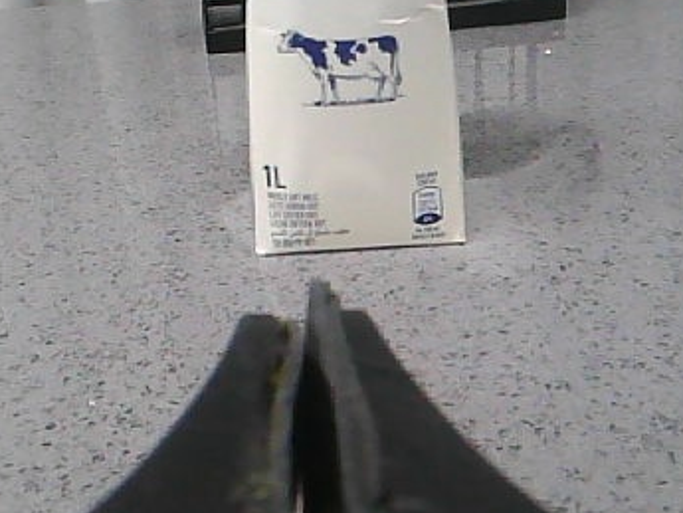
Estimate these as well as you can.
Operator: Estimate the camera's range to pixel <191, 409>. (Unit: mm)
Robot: 91 millimeters.
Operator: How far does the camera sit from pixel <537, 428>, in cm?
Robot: 25.8 centimeters.
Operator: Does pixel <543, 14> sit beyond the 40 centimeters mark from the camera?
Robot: Yes.
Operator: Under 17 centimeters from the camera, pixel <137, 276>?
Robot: No.
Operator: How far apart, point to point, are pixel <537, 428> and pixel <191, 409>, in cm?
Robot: 18.1 centimeters.
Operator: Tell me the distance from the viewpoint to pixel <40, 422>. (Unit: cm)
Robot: 27.1 centimeters.
